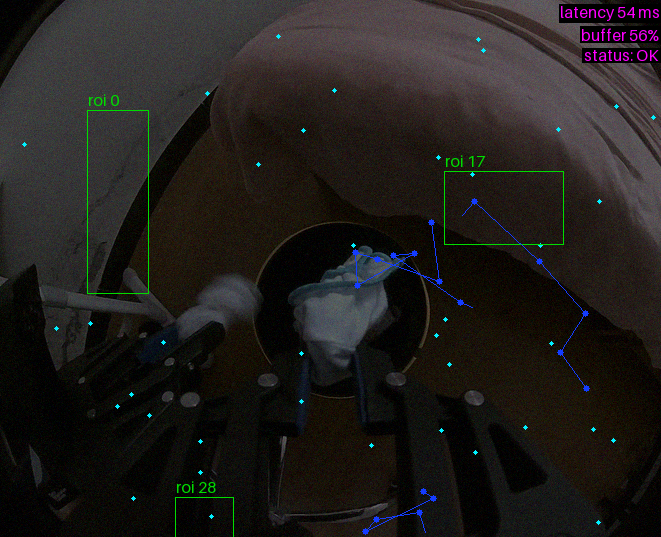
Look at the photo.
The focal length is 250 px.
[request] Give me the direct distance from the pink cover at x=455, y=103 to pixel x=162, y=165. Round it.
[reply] 98 centimeters
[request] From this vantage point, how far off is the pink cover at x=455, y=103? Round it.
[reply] 16 centimeters
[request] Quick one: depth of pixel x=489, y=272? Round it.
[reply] 54 centimeters
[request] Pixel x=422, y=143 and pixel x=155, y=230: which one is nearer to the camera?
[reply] pixel x=422, y=143
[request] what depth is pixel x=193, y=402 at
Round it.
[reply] 6 centimeters
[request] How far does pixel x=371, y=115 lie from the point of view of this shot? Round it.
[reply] 19 centimeters
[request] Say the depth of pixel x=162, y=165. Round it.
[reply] 74 centimeters
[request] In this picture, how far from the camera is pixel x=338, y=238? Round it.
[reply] 39 centimeters
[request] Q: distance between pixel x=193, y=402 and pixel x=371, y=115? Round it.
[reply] 23 centimeters
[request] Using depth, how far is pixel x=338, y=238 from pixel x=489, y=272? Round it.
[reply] 41 centimeters
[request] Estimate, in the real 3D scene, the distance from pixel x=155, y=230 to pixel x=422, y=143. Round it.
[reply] 93 centimeters
